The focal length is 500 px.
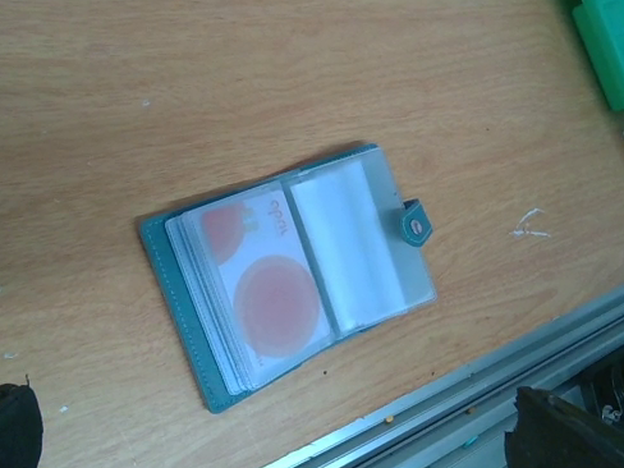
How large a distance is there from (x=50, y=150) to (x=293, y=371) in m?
0.17

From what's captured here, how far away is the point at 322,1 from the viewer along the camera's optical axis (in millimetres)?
320

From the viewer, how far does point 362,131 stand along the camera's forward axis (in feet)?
1.06

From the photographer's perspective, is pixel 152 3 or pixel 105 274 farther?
pixel 152 3

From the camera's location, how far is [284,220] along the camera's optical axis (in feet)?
0.90

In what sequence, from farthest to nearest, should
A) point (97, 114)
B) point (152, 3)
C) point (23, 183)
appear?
point (152, 3) → point (97, 114) → point (23, 183)

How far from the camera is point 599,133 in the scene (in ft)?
1.54

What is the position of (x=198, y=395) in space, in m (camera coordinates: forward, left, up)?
(0.248, 0.057, -0.082)

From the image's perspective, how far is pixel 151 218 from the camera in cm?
24.5

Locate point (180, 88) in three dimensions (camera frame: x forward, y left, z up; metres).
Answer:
(0.262, 0.070, 0.077)

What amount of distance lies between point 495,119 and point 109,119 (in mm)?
288

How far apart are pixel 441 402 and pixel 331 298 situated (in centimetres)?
11.9

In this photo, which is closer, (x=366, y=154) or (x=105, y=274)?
(x=105, y=274)

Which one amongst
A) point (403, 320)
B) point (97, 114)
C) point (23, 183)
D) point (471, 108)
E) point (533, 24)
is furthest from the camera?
point (533, 24)

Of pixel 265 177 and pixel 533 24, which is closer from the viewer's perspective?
pixel 265 177

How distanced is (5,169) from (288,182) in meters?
0.14

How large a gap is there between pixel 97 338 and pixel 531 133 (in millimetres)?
360

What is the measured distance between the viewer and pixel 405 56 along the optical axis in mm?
353

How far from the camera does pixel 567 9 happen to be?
46.5 centimetres

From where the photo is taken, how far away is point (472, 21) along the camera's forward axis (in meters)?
0.40

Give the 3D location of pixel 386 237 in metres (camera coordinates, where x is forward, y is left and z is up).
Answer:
(0.293, -0.043, -0.002)

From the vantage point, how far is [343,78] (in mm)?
321

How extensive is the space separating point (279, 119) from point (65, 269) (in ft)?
0.47
